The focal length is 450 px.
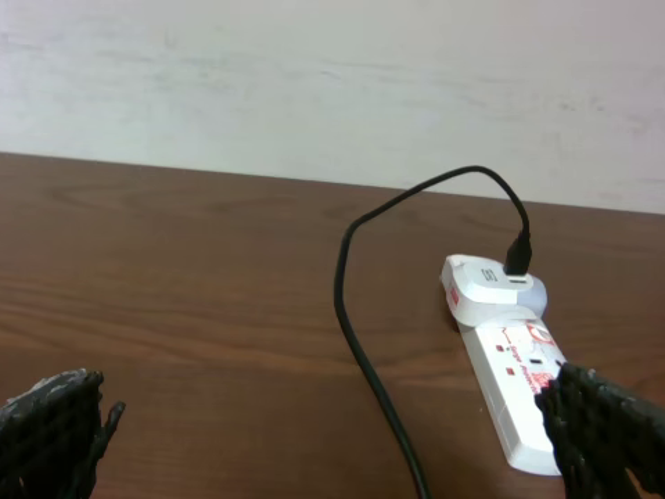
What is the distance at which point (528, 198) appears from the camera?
2.019 feet

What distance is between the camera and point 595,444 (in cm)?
8.3

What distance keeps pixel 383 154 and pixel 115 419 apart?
0.443m

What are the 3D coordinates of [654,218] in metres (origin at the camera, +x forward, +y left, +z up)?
(0.614, -0.431, 0.042)

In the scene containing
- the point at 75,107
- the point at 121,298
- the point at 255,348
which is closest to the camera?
the point at 255,348

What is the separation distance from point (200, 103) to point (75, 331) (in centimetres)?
33.5

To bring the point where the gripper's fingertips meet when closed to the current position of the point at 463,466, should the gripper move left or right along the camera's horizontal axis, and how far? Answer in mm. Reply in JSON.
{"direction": "right", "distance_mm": 82}

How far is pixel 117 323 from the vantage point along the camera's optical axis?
0.339 meters

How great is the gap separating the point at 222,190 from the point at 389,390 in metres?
0.346

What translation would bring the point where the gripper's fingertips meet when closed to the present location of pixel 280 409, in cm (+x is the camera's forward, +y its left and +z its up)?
(19.5, 3.0, -6.9)

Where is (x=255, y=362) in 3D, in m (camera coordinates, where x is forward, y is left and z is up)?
(0.321, 0.055, -0.081)

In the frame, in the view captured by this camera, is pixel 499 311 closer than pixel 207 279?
Yes

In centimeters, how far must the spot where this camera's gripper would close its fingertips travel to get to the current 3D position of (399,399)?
22.9

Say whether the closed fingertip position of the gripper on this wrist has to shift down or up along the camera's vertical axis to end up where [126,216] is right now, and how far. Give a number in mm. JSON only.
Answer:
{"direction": "up", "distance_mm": 70}

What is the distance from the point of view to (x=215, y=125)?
1.867ft

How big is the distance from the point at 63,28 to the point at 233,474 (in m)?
0.535

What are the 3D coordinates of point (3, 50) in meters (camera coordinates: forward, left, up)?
(0.524, 0.399, 0.241)

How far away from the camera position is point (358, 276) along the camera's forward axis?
430mm

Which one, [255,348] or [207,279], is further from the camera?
[207,279]

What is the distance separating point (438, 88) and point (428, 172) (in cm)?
10.8

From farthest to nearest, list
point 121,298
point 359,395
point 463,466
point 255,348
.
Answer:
point 121,298
point 255,348
point 359,395
point 463,466

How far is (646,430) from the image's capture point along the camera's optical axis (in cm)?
7.2

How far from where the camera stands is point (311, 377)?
12.42 inches

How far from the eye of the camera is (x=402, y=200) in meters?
0.574

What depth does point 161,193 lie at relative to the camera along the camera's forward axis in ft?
1.748

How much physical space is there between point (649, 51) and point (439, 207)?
0.288m
